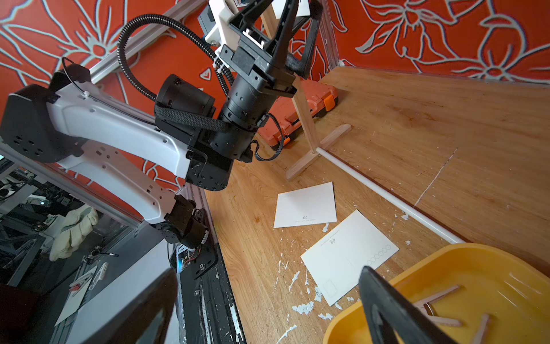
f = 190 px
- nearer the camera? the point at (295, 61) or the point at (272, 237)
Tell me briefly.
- the point at (295, 61)
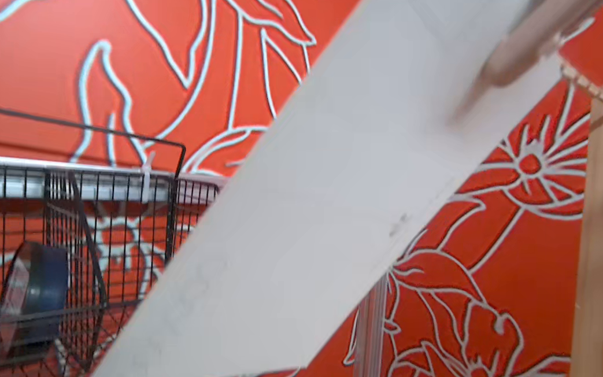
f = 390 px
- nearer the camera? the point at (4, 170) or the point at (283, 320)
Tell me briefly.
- the point at (283, 320)
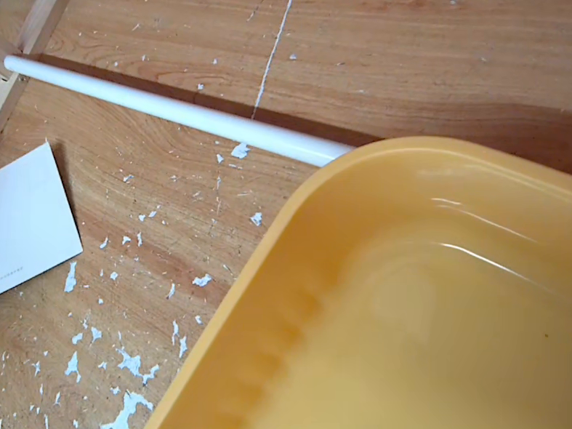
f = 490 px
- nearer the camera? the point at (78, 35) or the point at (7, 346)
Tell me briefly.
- the point at (7, 346)
